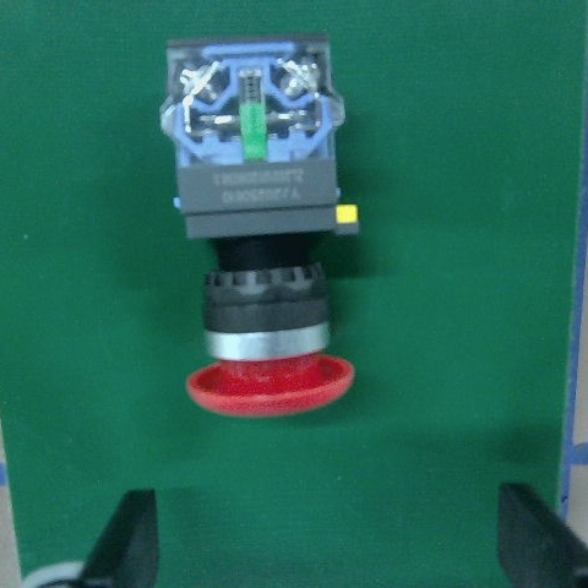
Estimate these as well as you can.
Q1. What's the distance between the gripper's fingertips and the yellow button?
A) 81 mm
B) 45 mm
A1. A

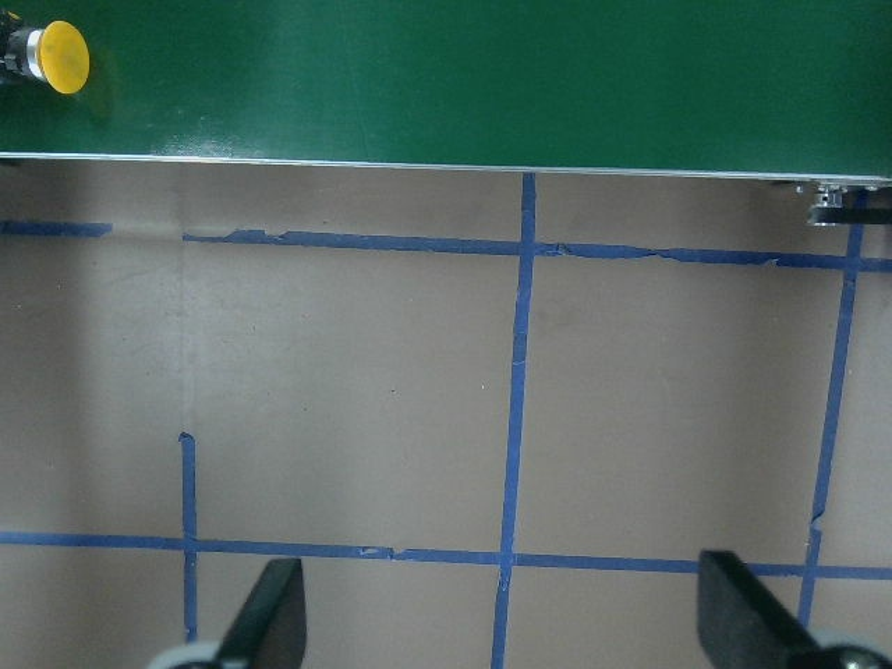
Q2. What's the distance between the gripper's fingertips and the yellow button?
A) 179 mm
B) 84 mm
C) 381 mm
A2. C

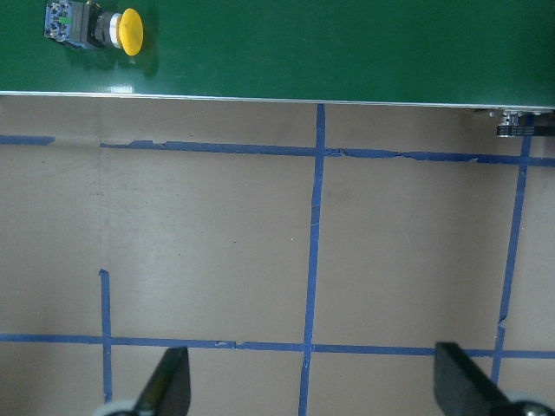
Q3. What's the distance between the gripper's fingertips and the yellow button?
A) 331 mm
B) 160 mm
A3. A

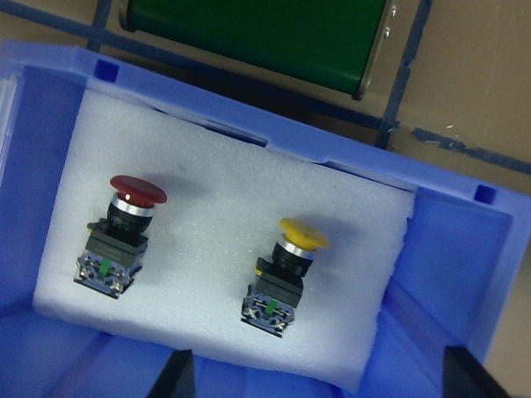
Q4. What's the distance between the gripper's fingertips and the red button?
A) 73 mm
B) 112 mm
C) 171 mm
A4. C

